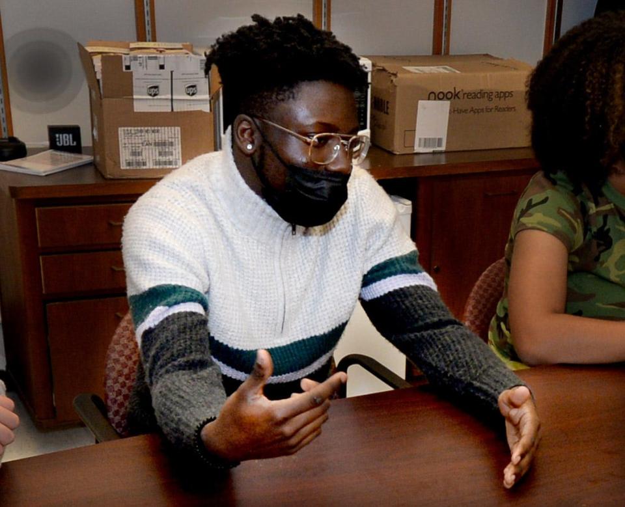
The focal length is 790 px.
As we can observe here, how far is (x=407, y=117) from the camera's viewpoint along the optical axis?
268cm

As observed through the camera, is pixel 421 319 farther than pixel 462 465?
Yes

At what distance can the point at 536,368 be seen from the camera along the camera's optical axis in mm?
1322

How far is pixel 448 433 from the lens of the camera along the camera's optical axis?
110 centimetres

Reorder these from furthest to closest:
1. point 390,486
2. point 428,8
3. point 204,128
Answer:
point 428,8 > point 204,128 > point 390,486

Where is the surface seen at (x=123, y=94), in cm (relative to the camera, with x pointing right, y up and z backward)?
(-55, 46, -230)

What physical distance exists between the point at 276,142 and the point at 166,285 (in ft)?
0.93

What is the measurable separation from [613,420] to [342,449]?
41 centimetres

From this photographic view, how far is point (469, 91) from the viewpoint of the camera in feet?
8.95

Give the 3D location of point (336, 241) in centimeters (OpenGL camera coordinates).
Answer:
(4, 2, -139)

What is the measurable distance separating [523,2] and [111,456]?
293 cm

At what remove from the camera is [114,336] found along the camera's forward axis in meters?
1.41

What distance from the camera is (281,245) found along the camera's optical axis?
4.37 feet

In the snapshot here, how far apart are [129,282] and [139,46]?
1.42 meters

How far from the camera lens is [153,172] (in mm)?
2383

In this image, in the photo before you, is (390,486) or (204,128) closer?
(390,486)

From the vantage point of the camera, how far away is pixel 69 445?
2.49 m

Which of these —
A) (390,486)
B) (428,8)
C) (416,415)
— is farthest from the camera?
(428,8)

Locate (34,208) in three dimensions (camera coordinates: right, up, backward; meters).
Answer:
(-0.80, 0.13, -2.28)

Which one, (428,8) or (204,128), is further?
(428,8)

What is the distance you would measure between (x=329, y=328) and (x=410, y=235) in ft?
4.40

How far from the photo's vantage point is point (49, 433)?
100 inches

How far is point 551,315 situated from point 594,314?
158 millimetres
